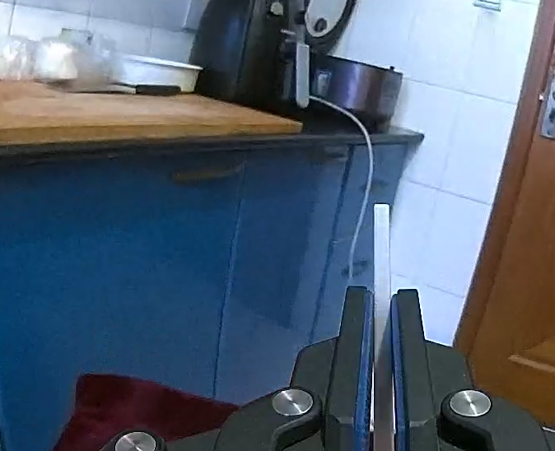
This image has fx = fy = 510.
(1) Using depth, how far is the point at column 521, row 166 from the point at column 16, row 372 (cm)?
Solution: The distance is about 127.6 cm.
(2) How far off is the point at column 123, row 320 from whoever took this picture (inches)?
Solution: The camera is 27.7 in from the point at column 123, row 320.
